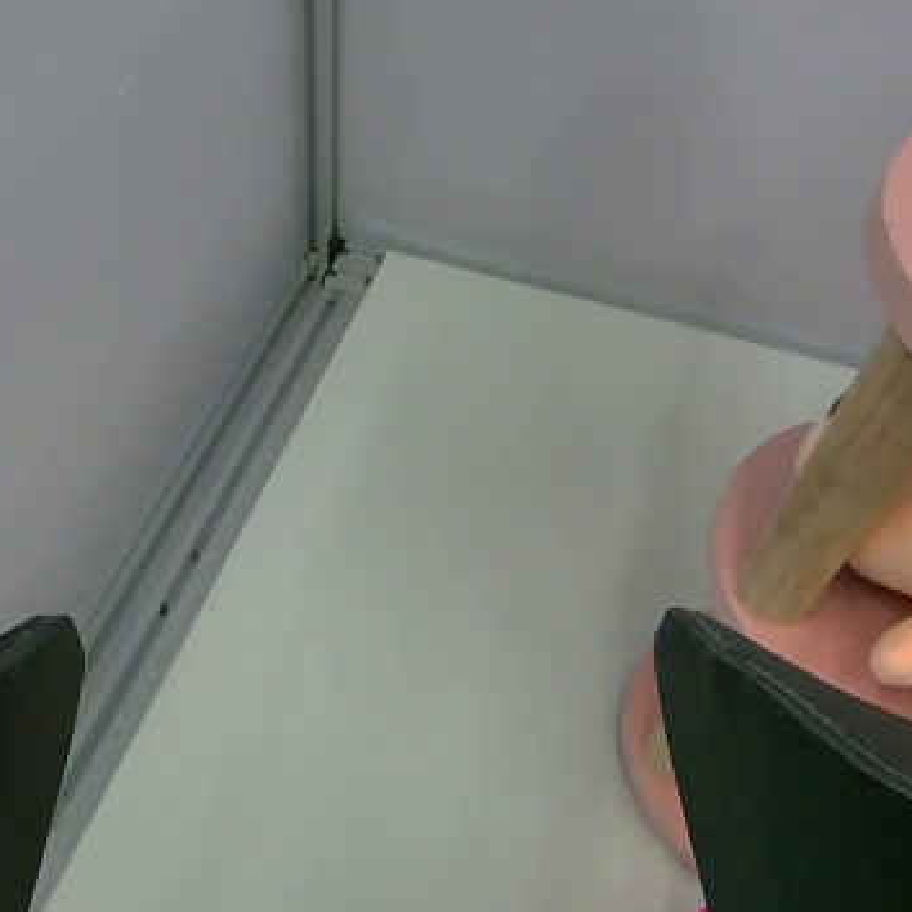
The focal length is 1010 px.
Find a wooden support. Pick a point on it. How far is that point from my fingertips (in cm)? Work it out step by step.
Where the fingertips would meet: at (364, 639), depth ≈ 14.9 cm
Wooden support: at (892, 416), depth ≈ 31.7 cm
Ahead = object depth - fingertip depth = 31.7 - 14.9 = 16.8 cm
Right of the fingertips ≈ 16.8 cm
Down from the fingertips ≈ -4.9 cm
Straight-line distance = √(ahead² + right² + down²) = √(16.8² + 16.8² + (-4.9)²) = 24.3 cm
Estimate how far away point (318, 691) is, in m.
0.595
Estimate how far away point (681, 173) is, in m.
0.719
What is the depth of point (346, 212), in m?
0.847
